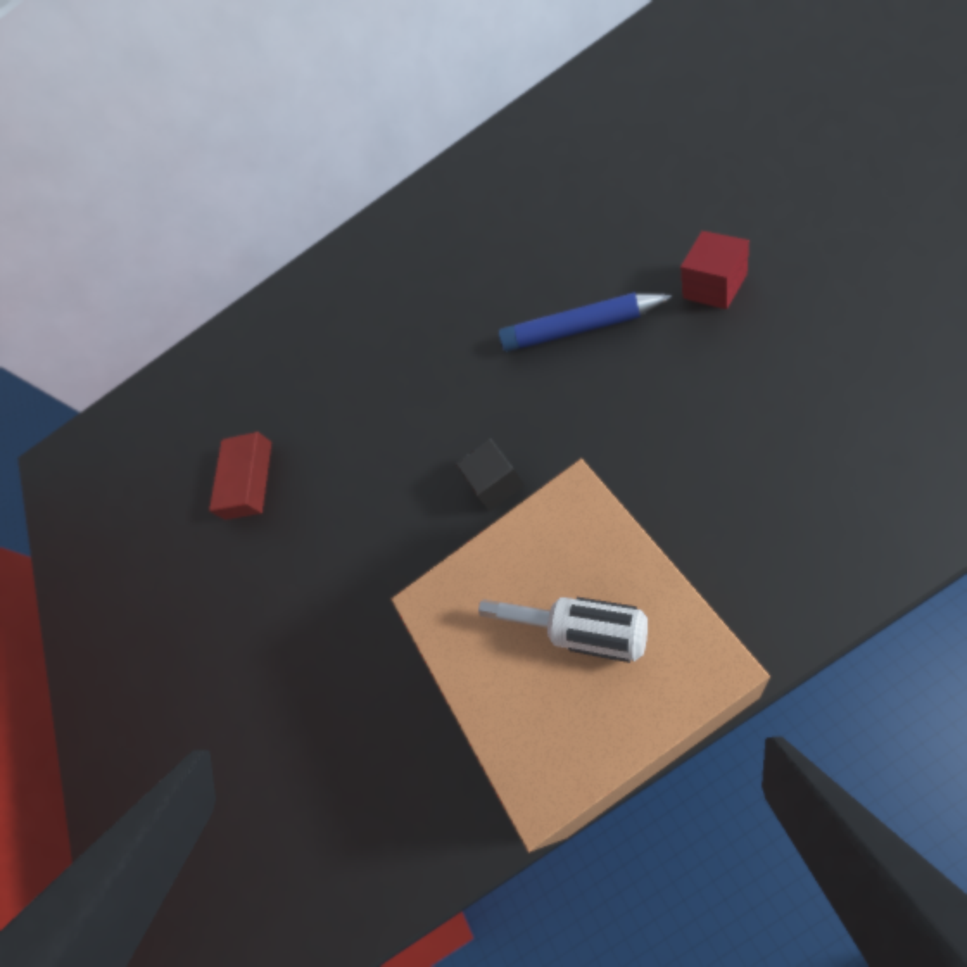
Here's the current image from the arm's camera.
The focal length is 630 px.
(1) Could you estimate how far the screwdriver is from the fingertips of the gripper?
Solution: 16.1cm
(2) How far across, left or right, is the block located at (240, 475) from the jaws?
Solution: Left: 19.0cm
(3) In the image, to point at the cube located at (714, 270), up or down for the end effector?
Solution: Up
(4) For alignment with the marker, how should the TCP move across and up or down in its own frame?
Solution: Right: 7.0cm / up: 9.9cm
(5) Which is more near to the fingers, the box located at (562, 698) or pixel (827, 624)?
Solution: The box located at (562, 698)
